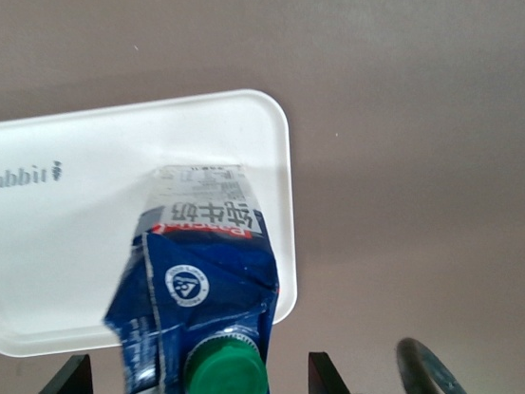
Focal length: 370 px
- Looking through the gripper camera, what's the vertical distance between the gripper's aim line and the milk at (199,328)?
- 1.0 inches up
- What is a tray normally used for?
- A tray is normally used for holding or carrying things such as food and drinks.
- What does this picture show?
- A blue and white carton with a green cap is at a white tray on a brownish-grey surface, with dark gripper tips at the bottom edge.
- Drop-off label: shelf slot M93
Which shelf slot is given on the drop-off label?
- Slot M93
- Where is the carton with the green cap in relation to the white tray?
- The carton is over the right-hand part of the white tray.
